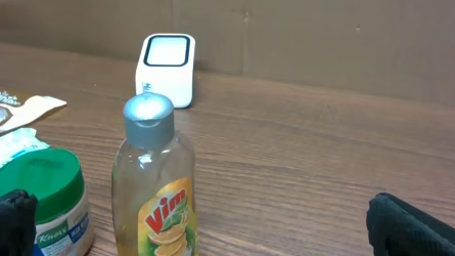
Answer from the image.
From the camera's viewpoint, on which side of the jar is the bottle at <154, 216> not located: left or right? Answer: Left.
A scanner reads this picture one horizontal line at a time, beginning with the top line. Which of the bottle at <154, 216> or the jar does it reach first? Answer: The jar.
If a push sent the bottle at <154, 216> sliding toward the jar, which direction would it head from the camera's viewpoint, right or left? Answer: Left.
